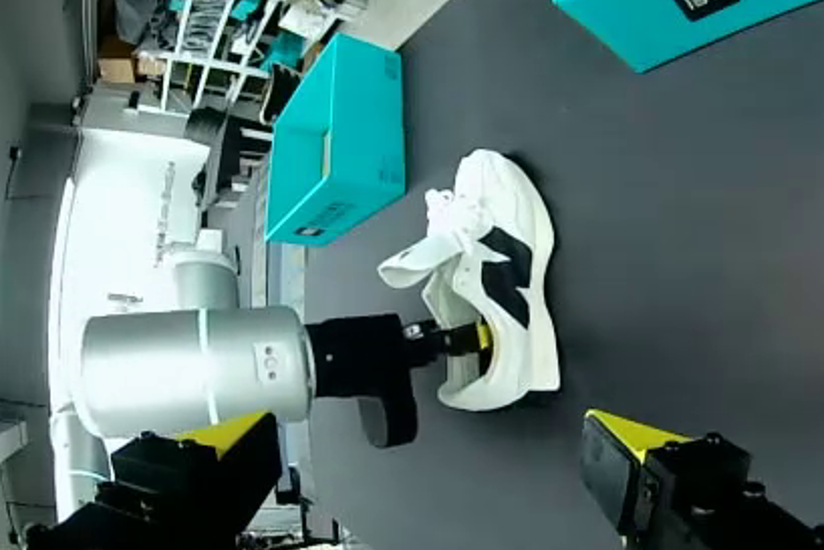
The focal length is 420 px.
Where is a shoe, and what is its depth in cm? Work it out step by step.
Location: (484, 252)
Opposite edges: (438, 192), (535, 389)
Size in pixels = √((535 - 438)² + (389 - 192)²) = 220 px
Real size ≈ 23.3 cm
Distance = focal length · real size / size in pixels = 420 · 23.3 / 220 = 44.5 cm
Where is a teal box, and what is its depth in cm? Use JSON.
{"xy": [341, 131], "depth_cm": 63.0}
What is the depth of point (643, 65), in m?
0.342
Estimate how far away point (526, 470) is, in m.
0.436
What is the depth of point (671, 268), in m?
0.330
